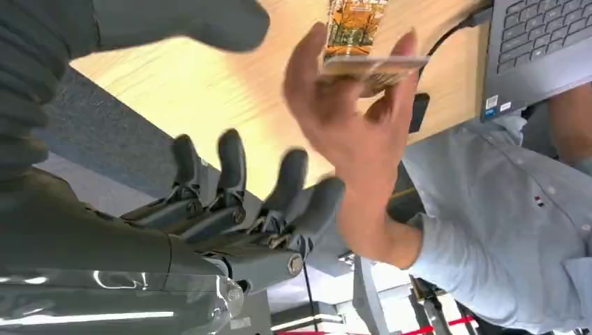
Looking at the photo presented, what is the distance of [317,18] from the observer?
31.1 cm

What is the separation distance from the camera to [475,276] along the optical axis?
1.365 feet

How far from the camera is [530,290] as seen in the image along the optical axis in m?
0.426

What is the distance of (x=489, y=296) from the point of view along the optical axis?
423 millimetres

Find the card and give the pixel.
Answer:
[355, 31]

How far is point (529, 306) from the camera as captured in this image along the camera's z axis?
421 mm

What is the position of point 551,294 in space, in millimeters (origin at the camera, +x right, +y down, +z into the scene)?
(357, 176, 419)

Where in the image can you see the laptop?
[537,49]

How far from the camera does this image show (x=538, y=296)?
0.421 metres

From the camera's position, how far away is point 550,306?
0.416 m

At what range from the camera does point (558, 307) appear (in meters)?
0.414
